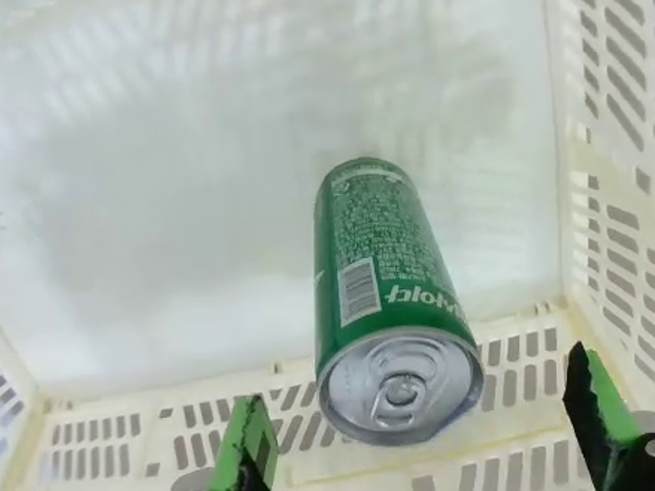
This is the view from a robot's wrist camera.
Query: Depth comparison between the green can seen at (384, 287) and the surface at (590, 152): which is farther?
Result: the surface at (590, 152)
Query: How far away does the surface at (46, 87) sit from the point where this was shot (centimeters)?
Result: 23.6 cm
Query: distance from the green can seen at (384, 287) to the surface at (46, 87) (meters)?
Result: 0.194 m
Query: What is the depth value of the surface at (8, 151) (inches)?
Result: 9.9 in
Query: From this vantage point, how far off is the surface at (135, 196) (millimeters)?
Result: 268 mm
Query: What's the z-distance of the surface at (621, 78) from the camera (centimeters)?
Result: 17.5 cm
